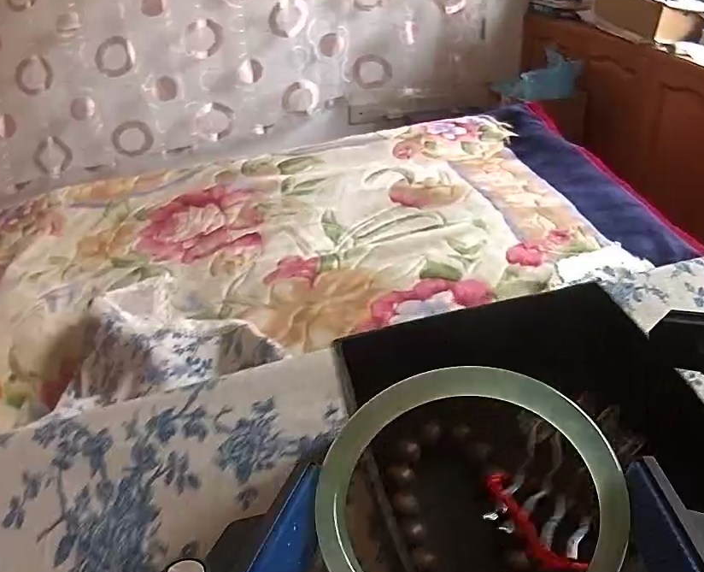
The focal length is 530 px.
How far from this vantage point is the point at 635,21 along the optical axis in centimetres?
139.0

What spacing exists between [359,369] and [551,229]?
0.792m

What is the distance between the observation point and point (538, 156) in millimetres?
1173

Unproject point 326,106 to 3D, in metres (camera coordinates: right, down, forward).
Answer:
(-0.122, -0.700, 1.988)

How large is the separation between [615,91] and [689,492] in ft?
5.693

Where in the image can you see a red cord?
(522, 515)

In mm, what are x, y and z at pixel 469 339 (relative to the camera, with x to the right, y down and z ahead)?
(51, 23, 224)

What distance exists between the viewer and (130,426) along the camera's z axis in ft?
0.856

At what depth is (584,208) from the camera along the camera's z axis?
38.31 inches

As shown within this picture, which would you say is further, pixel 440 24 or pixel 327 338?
pixel 440 24

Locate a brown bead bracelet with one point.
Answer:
(411, 504)

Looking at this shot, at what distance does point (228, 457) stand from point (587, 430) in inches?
7.19

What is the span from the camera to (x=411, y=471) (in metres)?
0.213

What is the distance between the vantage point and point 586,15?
64.32 inches

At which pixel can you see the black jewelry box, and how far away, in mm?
(548,323), 229 mm

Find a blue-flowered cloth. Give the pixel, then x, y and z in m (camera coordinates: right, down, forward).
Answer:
(94, 478), at (-0.139, 0.093, 0.238)

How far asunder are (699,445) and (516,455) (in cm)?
7.9

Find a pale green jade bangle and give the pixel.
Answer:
(342, 478)

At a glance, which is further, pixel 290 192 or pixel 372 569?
pixel 290 192

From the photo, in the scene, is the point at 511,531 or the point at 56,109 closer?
the point at 511,531

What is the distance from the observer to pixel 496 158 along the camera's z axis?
1181 millimetres

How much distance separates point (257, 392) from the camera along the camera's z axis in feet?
0.896
